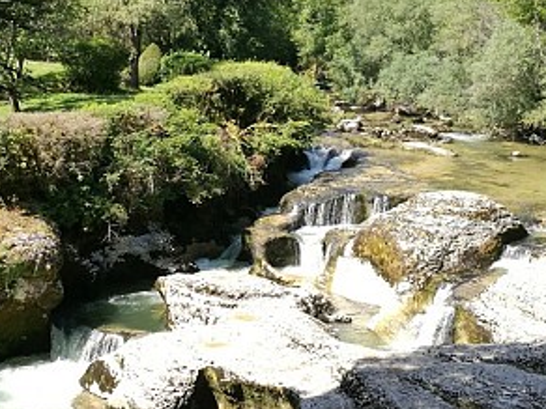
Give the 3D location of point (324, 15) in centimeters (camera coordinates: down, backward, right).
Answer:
(-1100, -4164, 293)

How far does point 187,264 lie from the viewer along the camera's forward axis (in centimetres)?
1453

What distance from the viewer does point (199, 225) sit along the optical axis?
15.9 m

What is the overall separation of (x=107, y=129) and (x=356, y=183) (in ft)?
26.8

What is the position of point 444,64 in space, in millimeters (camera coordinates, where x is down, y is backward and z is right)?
(-6161, -31682, 7489)

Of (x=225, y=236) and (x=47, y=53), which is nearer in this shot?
(x=225, y=236)

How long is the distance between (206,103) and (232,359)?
1076 centimetres

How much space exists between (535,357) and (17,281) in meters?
7.38

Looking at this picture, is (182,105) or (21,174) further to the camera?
(182,105)

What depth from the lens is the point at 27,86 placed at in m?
8.47

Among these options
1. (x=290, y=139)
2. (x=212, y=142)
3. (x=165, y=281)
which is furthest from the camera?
(x=290, y=139)

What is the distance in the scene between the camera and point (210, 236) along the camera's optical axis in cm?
1595

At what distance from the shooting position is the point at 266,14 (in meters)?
35.0

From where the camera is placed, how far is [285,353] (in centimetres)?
868

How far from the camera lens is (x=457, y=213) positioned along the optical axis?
14.2 m

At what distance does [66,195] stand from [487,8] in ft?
77.8

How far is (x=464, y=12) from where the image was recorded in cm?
3135

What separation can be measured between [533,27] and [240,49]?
12792 mm

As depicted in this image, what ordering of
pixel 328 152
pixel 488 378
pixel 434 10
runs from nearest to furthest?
pixel 488 378, pixel 328 152, pixel 434 10

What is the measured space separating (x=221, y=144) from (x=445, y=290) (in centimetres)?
684

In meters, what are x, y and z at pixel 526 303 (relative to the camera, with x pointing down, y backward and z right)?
(1.46, -10.45, 3.69)

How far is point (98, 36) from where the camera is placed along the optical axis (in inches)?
884

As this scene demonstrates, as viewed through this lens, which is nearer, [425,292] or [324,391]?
[324,391]
